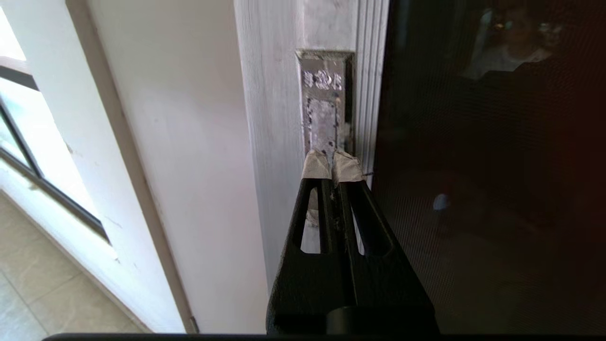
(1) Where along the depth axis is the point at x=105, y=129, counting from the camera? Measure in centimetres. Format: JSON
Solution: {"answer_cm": 71}
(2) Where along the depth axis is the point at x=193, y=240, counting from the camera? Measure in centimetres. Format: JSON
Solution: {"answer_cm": 75}
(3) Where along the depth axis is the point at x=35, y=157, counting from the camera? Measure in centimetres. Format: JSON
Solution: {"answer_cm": 161}
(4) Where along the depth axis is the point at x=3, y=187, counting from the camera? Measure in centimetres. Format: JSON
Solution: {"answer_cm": 216}
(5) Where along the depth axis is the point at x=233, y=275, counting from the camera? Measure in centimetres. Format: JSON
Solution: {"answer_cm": 72}
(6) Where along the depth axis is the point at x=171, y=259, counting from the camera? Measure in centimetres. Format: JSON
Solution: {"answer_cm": 90}
